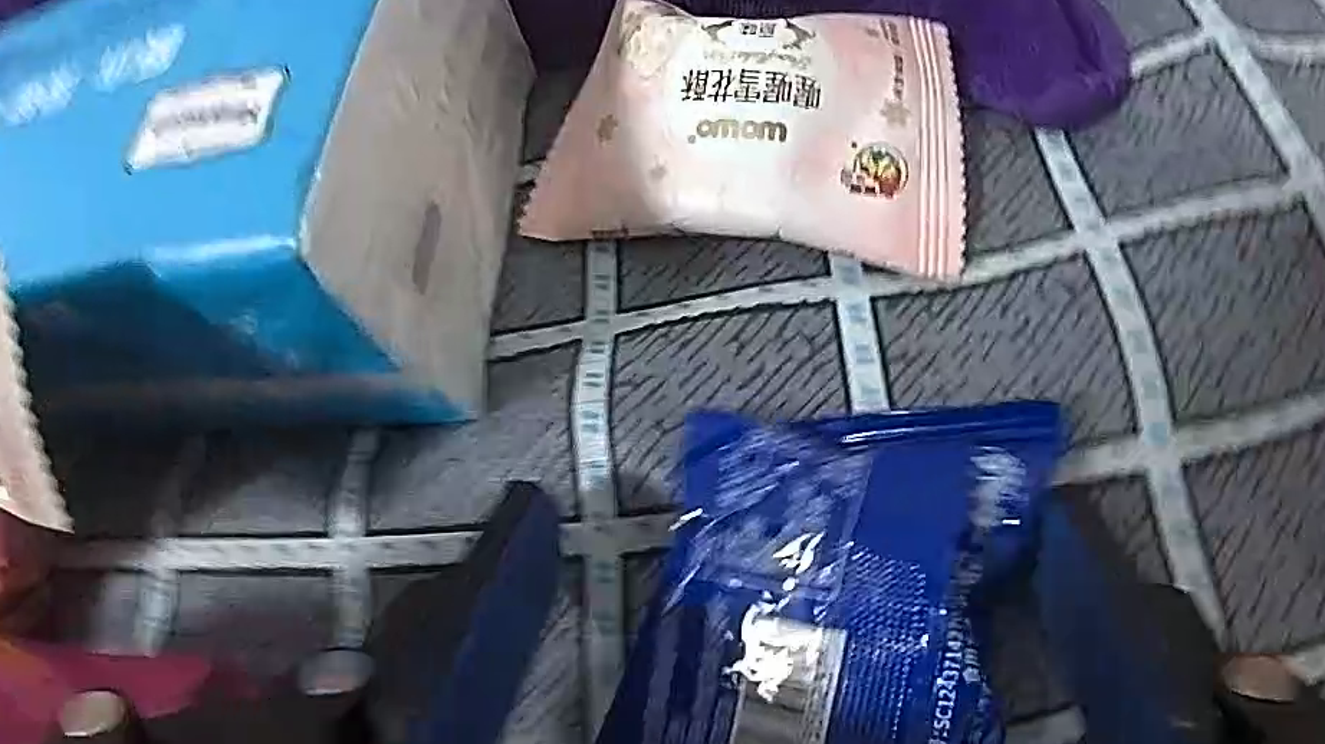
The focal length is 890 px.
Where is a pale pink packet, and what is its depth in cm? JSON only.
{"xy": [812, 129], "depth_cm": 14.9}
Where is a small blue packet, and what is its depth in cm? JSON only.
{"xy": [804, 693], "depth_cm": 9.6}
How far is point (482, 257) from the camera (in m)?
0.148
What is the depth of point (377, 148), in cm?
11.4
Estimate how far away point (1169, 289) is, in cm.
13.6
